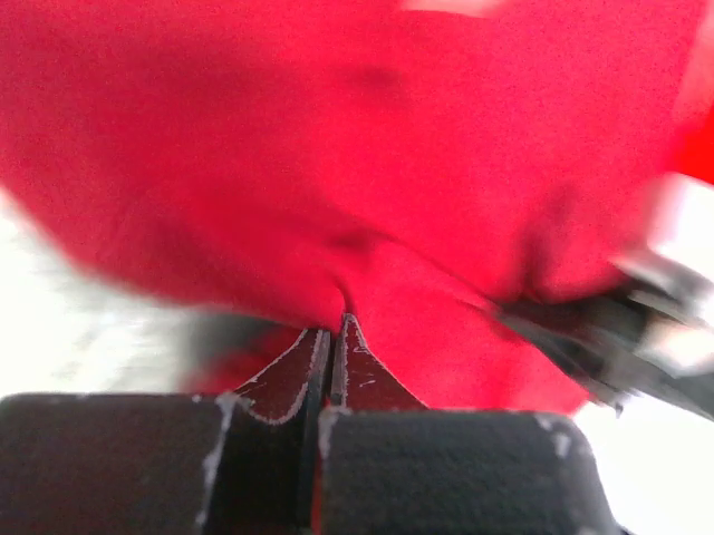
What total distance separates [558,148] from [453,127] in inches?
4.06

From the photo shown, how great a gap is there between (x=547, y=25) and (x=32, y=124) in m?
0.246

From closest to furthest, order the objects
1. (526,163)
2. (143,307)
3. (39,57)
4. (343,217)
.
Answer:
(39,57) → (143,307) → (343,217) → (526,163)

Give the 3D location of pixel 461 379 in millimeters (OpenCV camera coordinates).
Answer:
(83, 85, 340)

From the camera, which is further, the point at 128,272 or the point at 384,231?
the point at 384,231

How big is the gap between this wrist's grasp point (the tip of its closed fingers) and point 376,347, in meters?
0.114

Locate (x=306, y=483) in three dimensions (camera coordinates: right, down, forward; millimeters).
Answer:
(-7, 30, 60)

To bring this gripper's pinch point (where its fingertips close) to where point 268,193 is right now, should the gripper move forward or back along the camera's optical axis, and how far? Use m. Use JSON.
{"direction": "forward", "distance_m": 0.033}

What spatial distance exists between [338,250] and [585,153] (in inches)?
8.18

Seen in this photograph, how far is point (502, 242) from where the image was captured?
0.286 metres

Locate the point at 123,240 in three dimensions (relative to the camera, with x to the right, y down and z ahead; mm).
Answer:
(-85, -11, 160)

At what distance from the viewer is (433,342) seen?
0.974ft

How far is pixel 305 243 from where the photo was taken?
0.665 ft

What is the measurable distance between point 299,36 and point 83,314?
131 millimetres

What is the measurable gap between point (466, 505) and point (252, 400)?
52 mm

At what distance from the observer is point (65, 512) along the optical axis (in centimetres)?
2.9

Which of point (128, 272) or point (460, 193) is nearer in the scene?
point (128, 272)

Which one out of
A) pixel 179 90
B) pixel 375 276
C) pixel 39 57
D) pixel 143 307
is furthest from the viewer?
pixel 375 276

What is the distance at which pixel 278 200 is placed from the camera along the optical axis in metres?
0.185

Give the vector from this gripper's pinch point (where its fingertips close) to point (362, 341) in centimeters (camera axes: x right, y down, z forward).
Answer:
(0.8, 0.1, -3.5)

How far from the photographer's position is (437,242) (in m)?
0.252

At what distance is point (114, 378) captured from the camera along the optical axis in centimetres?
17.6

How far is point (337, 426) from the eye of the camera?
32 millimetres

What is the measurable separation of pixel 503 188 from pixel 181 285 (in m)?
0.192

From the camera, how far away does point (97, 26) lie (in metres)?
0.130

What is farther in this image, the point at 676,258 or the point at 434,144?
the point at 434,144

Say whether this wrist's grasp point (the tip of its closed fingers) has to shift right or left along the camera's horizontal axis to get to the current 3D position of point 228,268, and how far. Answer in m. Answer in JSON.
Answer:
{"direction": "left", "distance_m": 0.047}
